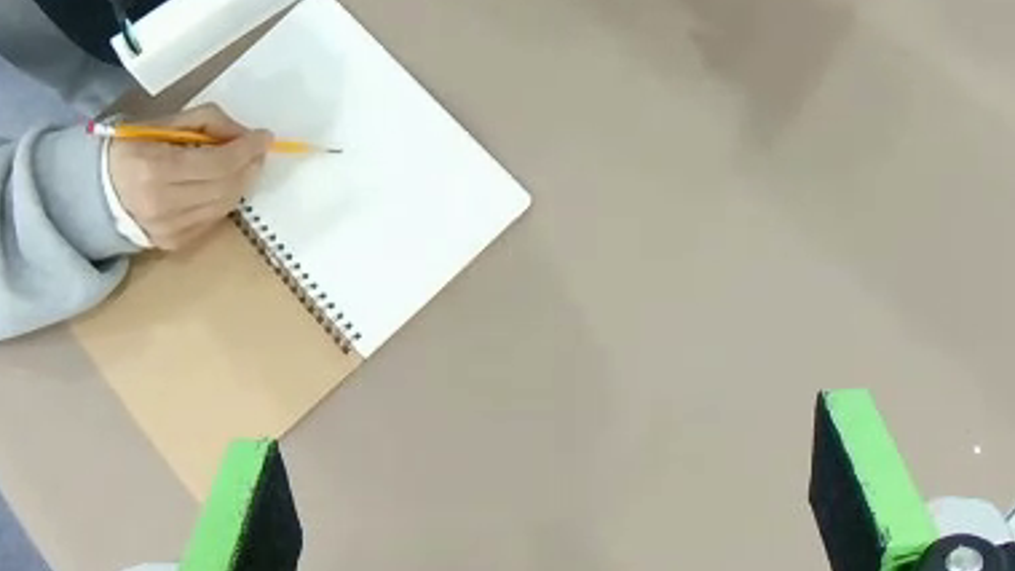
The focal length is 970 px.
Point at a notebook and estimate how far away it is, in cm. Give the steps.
Position in the image: (365, 226)
Endpoints: (261, 248), (427, 92)
Span in pixels = √((427 - 261)² + (248 - 92)²) = 228 px
Physical span ≈ 14.5 cm
Distance = focal length × physical span / span in pixels = 970 × 14.5 / 228 = 61.7 cm
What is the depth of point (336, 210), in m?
0.60
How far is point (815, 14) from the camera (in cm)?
59.8
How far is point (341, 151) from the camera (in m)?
0.61
